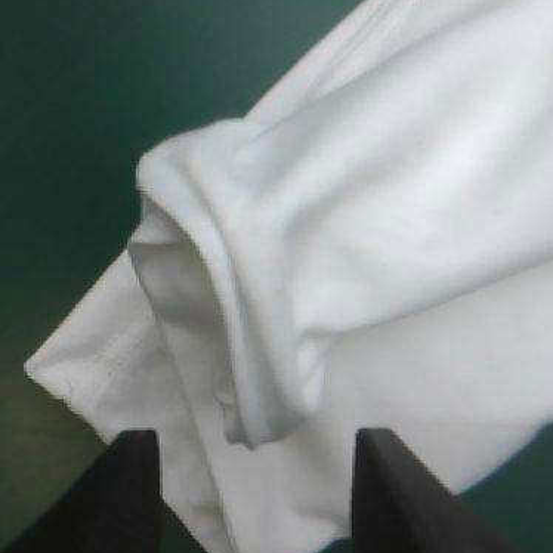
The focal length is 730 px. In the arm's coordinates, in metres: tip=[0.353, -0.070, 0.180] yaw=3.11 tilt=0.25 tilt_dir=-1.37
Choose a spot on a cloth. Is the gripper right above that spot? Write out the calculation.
Cloth: at (456, 240)
Where the gripper would land: (278, 353)
Error right in the image ≈ 0.046 m
Error up in the image ≈ 0.034 m
Image right, in the arm's axes = (cos(yaw), sin(yaw)) = (cos(3.11), sin(3.11)) = (-1.000, 0.032)
Image up, in the arm's axes = (-sin(yaw), cos(yaw)) = (-0.032, -1.000)
Move = error right * image right + error up * image up = 0.046 * (-1.000, 0.032) + 0.034 * (-0.032, -1.000) = (-0.047, -0.033) m
Target = tip + move = (0.353, -0.070) + (-0.047, -0.033) = (0.306, -0.103) m
Distance to move = sqrt((-0.047)^2 + (-0.033)^2) = 0.057 m
Lined up (within 0.02 m)? 0.057 >= 0.02, so no
